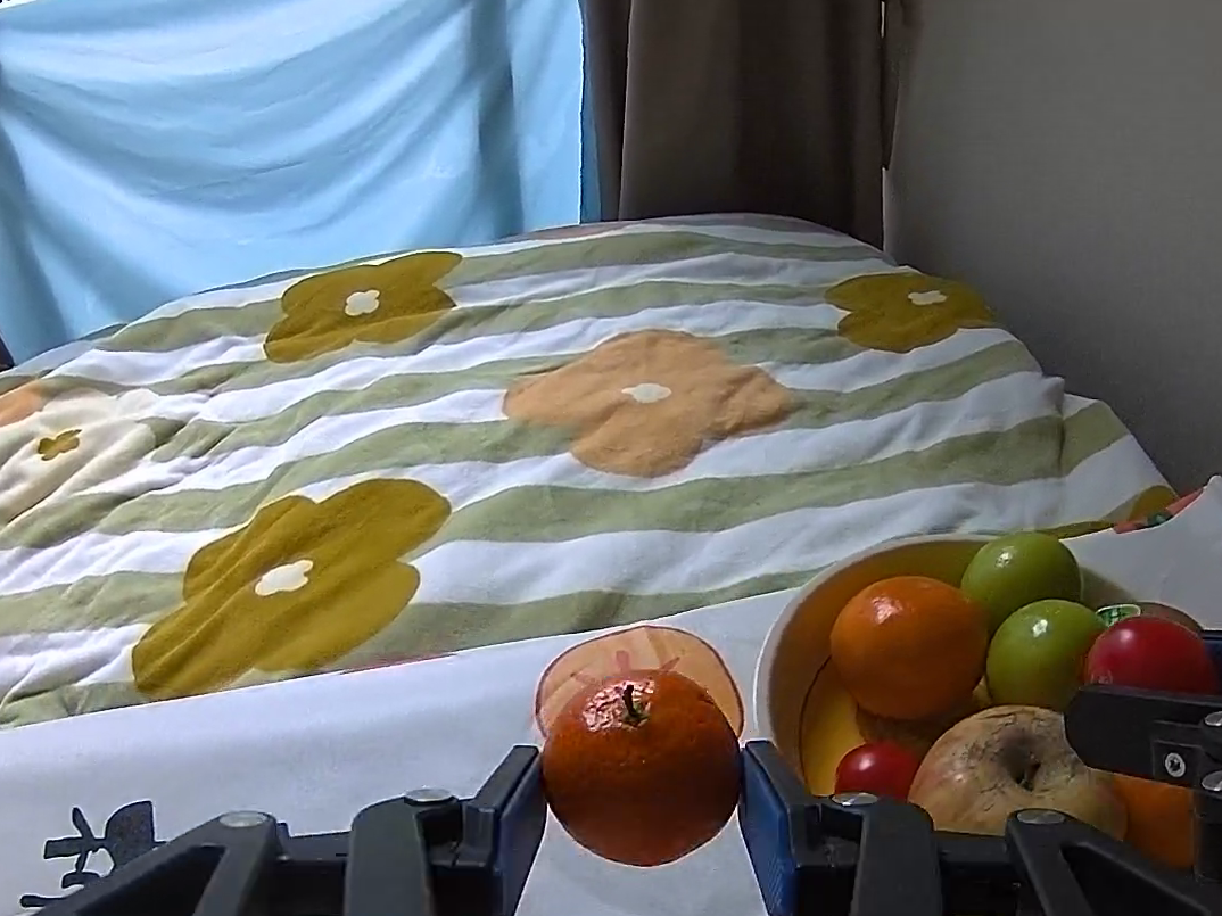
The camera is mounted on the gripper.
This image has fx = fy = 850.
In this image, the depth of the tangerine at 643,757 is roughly 14 cm.
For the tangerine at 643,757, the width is 3 cm.
